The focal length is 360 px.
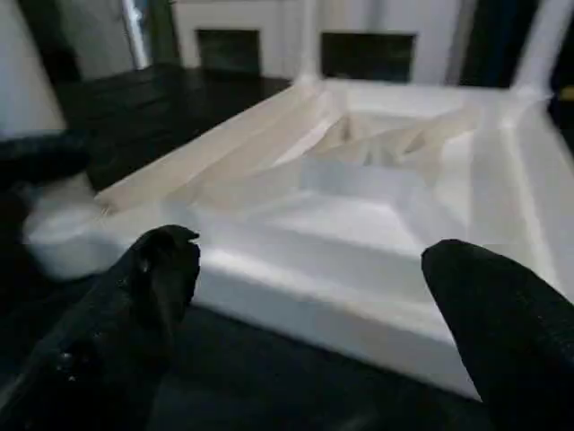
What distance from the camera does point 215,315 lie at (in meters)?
0.219

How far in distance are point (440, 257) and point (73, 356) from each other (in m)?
0.080

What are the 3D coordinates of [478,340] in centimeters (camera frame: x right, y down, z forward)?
(4.1, 2.6, 7.4)

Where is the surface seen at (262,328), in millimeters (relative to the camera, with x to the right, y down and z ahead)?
(-15, 65, 208)

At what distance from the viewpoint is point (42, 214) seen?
22.6 centimetres

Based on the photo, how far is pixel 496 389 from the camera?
6.9 cm

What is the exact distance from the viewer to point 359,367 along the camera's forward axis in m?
0.186

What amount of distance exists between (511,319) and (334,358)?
0.138 m

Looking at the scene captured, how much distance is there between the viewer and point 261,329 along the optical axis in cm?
20.9

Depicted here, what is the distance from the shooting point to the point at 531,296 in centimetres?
6.5

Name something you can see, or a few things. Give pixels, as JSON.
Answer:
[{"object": "ribbed underside", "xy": [359, 180]}]

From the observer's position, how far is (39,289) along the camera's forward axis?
0.243 meters

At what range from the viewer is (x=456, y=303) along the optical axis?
8.1 cm
